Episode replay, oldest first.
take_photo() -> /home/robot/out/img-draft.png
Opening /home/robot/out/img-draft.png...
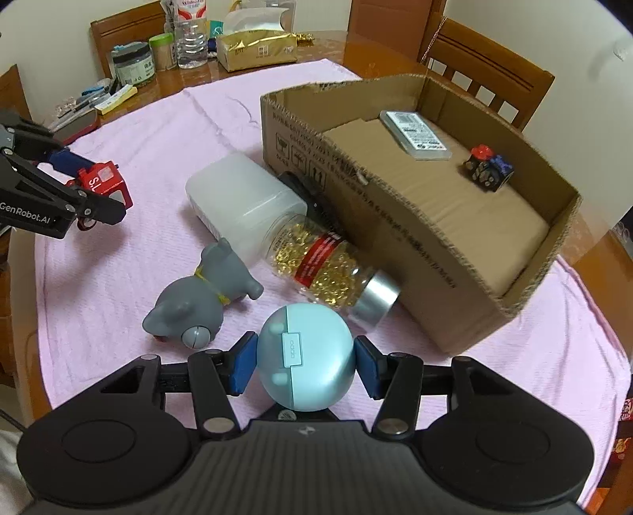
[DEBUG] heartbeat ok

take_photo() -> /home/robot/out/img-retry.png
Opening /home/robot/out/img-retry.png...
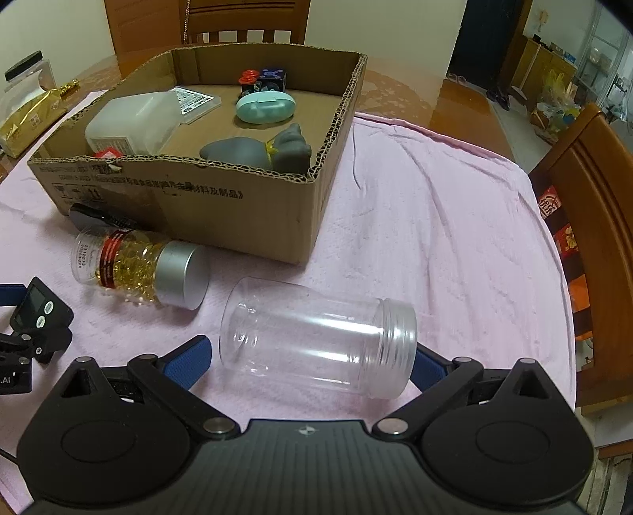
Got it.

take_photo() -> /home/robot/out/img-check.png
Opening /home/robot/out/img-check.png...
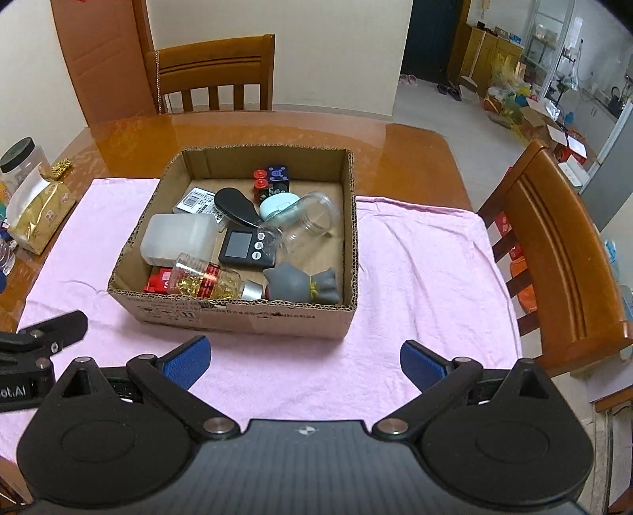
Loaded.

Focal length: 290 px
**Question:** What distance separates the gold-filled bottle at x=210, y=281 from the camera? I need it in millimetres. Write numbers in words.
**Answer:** Two hundred seventy-three millimetres.

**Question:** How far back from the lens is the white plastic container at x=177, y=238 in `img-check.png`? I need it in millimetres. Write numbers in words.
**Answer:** Three hundred fifteen millimetres.

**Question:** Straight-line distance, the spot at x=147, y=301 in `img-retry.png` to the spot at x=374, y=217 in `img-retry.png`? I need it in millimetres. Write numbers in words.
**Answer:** One hundred eighty-one millimetres.

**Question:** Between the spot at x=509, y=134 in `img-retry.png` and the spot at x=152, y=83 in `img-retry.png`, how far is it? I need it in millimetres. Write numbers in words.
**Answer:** Two thousand seven hundred thirty-seven millimetres.

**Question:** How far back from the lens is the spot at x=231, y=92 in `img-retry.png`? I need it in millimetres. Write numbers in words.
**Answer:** Three hundred nine millimetres.

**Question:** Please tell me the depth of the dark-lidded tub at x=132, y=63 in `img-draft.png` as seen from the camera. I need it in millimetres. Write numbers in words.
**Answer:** Three hundred fifty-one millimetres.

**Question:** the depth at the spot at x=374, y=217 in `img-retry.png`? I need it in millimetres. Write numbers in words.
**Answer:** Two hundred twenty-seven millimetres.

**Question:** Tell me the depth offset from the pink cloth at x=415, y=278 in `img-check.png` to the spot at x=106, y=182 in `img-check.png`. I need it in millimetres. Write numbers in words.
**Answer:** Ninety-two millimetres.

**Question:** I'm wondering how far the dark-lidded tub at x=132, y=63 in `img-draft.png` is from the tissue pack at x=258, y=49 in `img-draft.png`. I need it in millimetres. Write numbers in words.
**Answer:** Two hundred twenty-eight millimetres.

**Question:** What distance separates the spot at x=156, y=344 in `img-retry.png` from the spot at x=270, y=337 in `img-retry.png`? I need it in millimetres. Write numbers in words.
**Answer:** Ninety-five millimetres.

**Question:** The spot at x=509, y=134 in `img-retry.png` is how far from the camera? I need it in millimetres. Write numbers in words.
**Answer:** One thousand nine hundred twenty millimetres.

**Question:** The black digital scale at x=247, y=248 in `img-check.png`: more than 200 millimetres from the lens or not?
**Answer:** Yes.

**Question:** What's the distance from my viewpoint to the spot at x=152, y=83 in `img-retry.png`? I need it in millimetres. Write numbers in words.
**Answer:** Two hundred seventy-seven millimetres.

